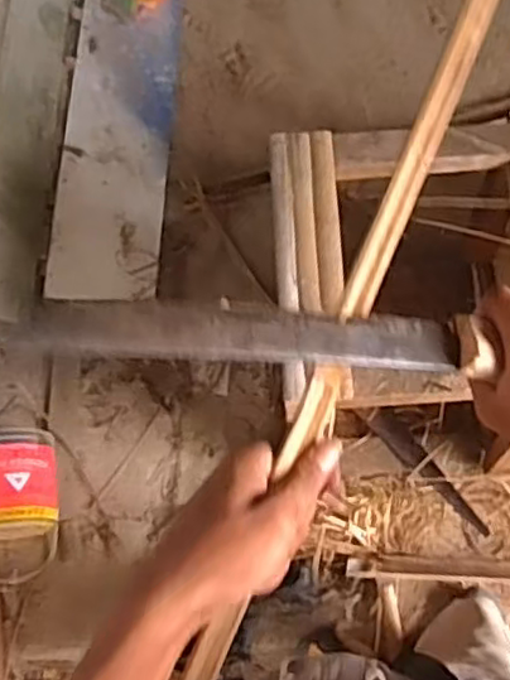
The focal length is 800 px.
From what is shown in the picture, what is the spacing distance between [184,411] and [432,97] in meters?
1.12

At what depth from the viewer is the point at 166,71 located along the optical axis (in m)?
1.79

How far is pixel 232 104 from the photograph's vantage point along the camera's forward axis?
1.76 metres

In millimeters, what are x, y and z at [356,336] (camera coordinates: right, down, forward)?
(58, -2, 445)

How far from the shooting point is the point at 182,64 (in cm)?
179.8

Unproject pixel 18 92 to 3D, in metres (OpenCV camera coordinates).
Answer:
(-0.475, -0.507, 1.708)

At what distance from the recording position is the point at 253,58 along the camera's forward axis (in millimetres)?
1811

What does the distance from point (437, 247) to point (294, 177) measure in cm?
48.0

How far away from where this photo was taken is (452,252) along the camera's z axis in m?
1.54

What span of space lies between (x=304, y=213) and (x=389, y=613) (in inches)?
27.05

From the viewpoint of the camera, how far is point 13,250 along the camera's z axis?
1606 millimetres

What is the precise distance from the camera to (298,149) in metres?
1.16

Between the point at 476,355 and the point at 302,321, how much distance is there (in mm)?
102

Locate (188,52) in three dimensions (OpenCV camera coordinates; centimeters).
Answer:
(-13.8, -63.6, 180.3)

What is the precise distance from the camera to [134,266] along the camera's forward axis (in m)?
1.62

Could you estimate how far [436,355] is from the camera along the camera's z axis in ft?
1.49
